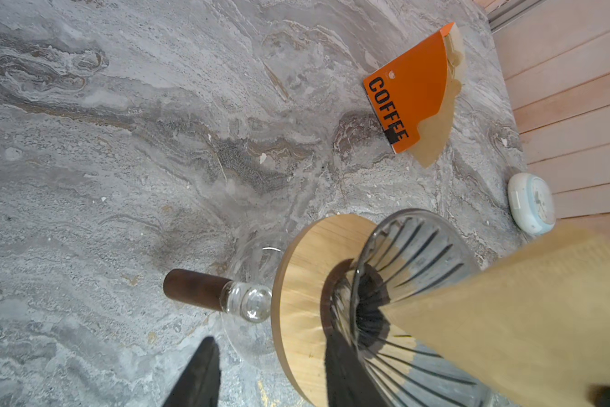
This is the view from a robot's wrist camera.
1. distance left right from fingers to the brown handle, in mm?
Laterally, the brown handle lies away from the gripper tips by 55 mm to the left.
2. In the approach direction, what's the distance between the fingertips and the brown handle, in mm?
Along the tool axis, the brown handle sits beyond the tool tip by 101 mm.
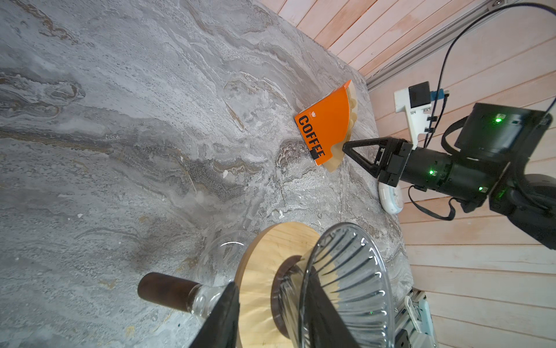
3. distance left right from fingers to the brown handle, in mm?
Laterally, the brown handle lies away from the gripper tips by 86 mm to the left.
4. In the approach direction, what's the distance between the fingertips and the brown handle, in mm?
Along the tool axis, the brown handle sits beyond the tool tip by 45 mm.
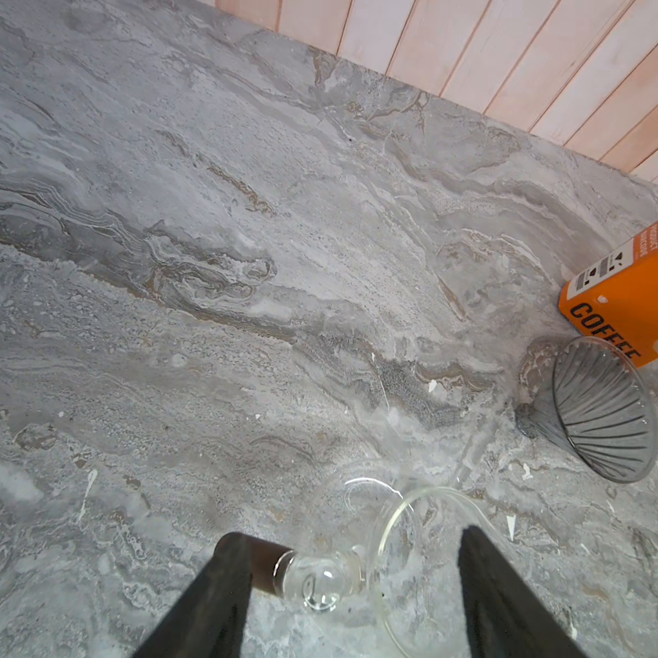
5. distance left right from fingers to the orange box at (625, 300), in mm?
Laterally, the orange box lies away from the gripper tips by 287 mm to the right.
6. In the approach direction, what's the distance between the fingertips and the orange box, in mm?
Along the tool axis, the orange box sits beyond the tool tip by 295 mm.
